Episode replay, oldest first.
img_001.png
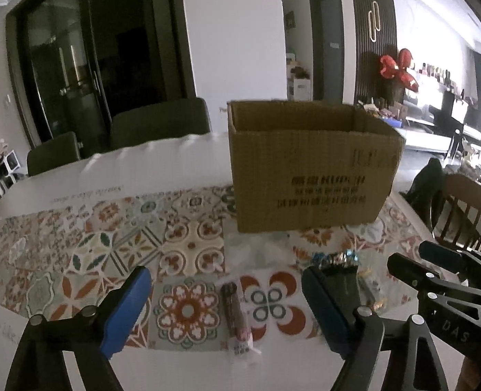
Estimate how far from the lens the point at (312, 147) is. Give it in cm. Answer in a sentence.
From the lens, the point at (312, 147) is about 21.6cm away.
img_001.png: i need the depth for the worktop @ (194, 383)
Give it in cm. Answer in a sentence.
The z-distance from the camera to the worktop @ (194, 383) is 14.0cm.
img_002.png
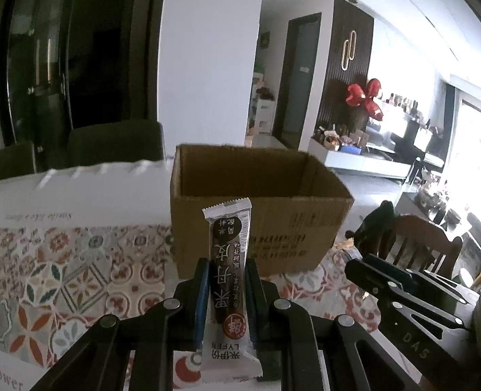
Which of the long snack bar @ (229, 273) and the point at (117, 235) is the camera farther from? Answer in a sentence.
Seen from the camera, of the long snack bar @ (229, 273) and the point at (117, 235) the further one is the point at (117, 235).
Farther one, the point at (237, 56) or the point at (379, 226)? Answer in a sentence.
For the point at (237, 56) versus the point at (379, 226), the deeper object is the point at (237, 56).
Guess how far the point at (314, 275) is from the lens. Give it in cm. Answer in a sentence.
From where the picture was taken, the point at (314, 275) is about 32.8cm away.
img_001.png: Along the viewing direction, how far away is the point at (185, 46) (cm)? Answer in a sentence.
The point at (185, 46) appears at a camera distance of 102.6cm.
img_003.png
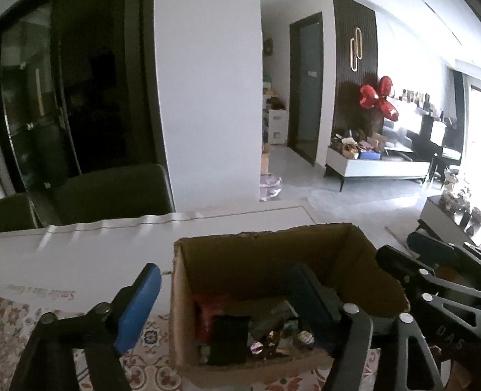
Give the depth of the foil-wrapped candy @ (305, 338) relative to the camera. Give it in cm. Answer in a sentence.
Relative to the camera, the foil-wrapped candy @ (305, 338) sits at a depth of 23.4cm.
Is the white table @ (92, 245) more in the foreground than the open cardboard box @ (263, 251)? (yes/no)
no
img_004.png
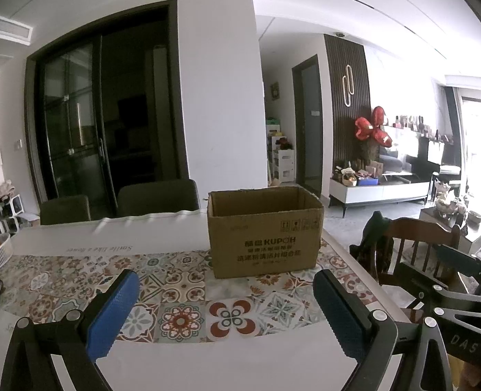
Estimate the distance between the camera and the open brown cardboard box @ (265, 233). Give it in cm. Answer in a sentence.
The distance between the camera and the open brown cardboard box @ (265, 233) comes out to 39.7cm.
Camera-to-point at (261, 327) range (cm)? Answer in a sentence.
The camera is separated from the point at (261, 327) by 30.3cm.
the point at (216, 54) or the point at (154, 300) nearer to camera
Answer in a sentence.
Of the point at (216, 54) and the point at (154, 300), the camera is closer to the point at (154, 300).
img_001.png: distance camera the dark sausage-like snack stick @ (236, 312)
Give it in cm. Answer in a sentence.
The dark sausage-like snack stick @ (236, 312) lies at roughly 19.2cm from the camera.
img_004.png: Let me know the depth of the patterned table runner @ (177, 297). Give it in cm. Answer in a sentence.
From the lens, the patterned table runner @ (177, 297) is about 37.5cm away.
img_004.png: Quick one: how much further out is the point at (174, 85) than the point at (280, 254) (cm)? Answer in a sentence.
The additional distance from the camera to the point at (174, 85), beyond the point at (280, 254), is 89.6cm.
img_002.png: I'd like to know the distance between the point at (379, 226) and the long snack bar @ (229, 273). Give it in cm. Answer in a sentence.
The segment joining the point at (379, 226) and the long snack bar @ (229, 273) has a length of 47.9cm.
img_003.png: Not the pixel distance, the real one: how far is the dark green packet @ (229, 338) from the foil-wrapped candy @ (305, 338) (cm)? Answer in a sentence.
The distance of the dark green packet @ (229, 338) from the foil-wrapped candy @ (305, 338) is about 10.6cm.
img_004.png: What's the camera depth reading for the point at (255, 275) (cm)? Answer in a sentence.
As far as I can tell, the point at (255, 275) is 43.5cm from the camera.
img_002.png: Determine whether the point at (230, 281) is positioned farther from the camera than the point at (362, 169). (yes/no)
no
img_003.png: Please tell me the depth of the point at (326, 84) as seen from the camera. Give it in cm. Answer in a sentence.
The point at (326, 84) lies at roughly 209.4cm from the camera.
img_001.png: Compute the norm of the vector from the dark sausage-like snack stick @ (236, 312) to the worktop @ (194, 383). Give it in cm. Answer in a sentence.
The distance separating the dark sausage-like snack stick @ (236, 312) and the worktop @ (194, 383) is roughly 8.9cm.
